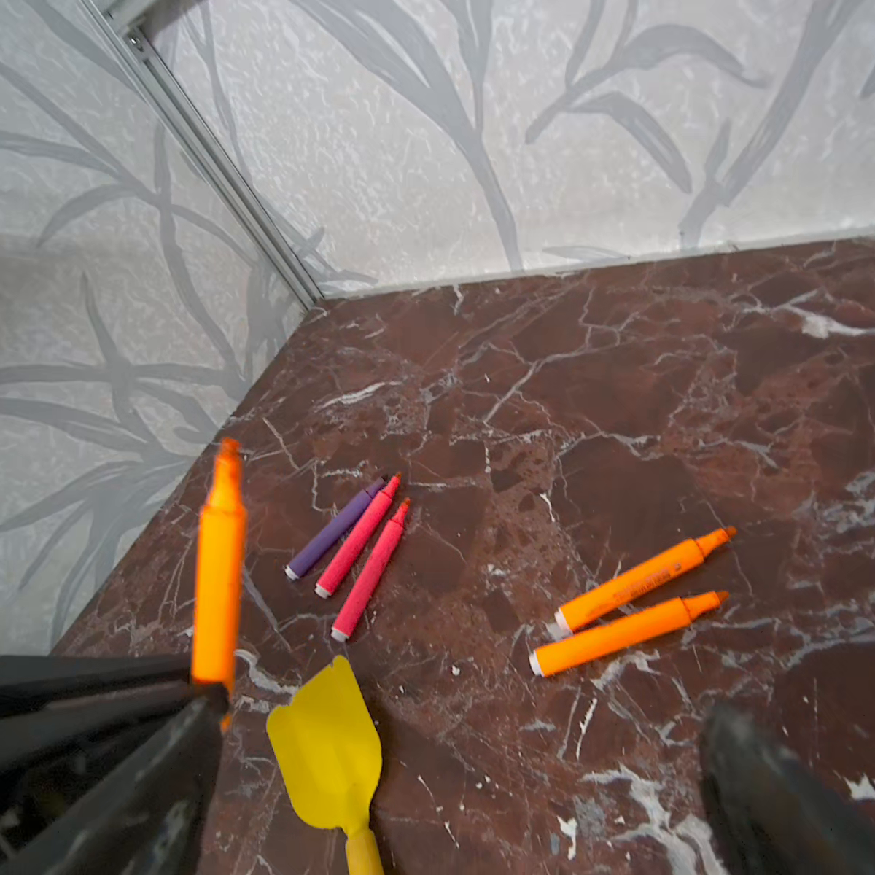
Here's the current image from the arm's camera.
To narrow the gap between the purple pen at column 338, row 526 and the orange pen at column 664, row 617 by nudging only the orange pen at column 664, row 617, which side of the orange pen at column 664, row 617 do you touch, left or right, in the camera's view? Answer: Right
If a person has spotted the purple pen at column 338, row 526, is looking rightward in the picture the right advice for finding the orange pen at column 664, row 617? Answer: Yes
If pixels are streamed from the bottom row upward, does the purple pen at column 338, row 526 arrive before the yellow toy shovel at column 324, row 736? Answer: No
